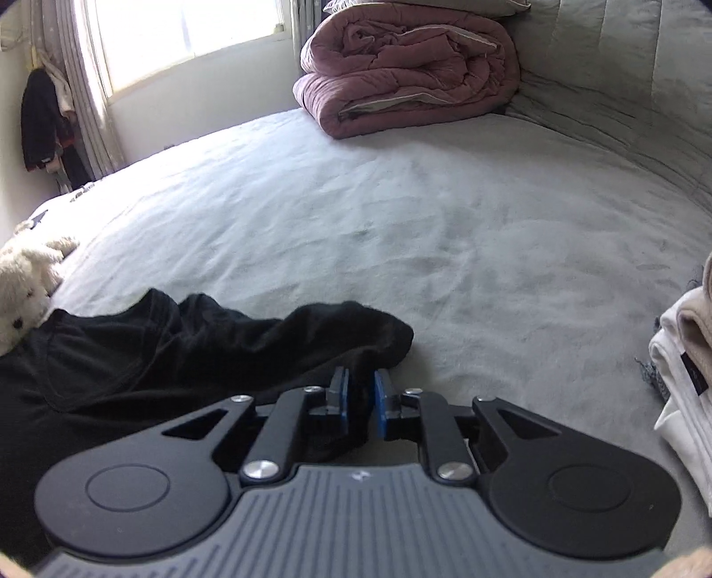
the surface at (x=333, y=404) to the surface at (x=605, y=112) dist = 66.4 cm
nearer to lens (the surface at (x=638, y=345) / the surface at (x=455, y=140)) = The surface at (x=638, y=345)
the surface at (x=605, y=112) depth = 40.7 cm
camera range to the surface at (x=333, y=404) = 9.8 cm
